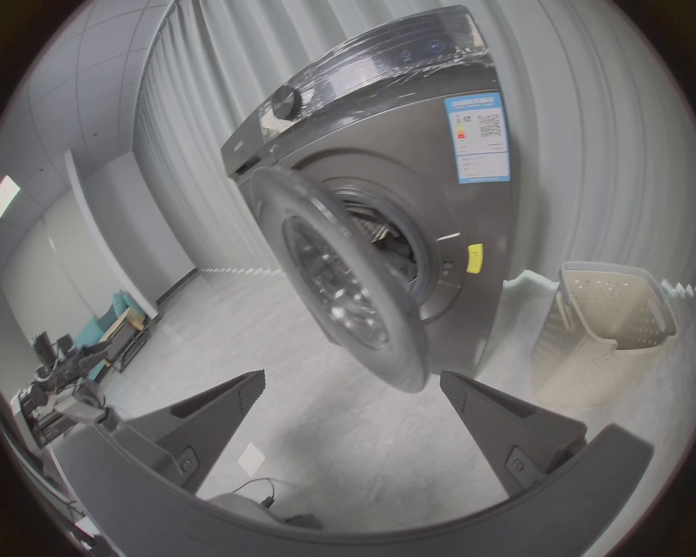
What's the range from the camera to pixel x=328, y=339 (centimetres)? About 85.1cm from the camera.
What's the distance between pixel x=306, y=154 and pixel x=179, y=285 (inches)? Approximately 169.6in.
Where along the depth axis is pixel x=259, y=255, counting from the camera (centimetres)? Close to 167.8cm.
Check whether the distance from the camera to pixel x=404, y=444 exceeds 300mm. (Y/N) Y
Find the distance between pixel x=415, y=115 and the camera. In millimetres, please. It's 184mm away.
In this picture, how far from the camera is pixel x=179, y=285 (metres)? It's 3.015m away.
